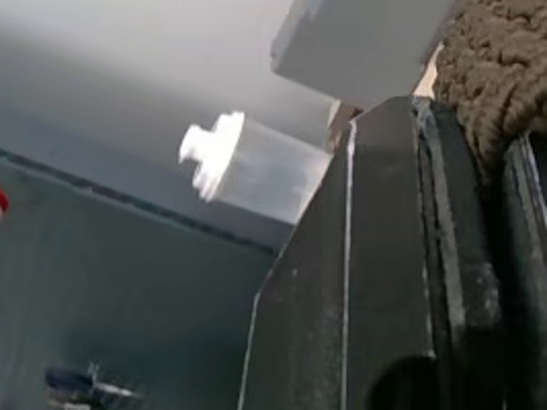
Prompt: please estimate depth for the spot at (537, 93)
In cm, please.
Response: approximately 6.9 cm

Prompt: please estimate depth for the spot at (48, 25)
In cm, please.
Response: approximately 92.3 cm

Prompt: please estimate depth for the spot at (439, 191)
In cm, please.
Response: approximately 6.8 cm

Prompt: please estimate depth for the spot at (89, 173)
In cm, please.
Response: approximately 97.9 cm

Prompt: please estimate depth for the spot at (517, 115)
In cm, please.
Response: approximately 7.0 cm

